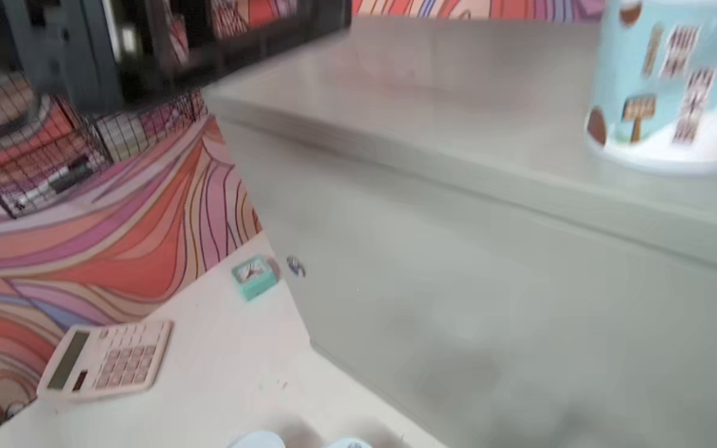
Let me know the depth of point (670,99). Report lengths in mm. 150
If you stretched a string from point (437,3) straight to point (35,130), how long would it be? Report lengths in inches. 22.3
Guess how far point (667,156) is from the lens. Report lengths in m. 0.159
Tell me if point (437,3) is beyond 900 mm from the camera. No
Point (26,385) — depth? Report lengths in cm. 66.8
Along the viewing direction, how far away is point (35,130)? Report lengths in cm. 55.8
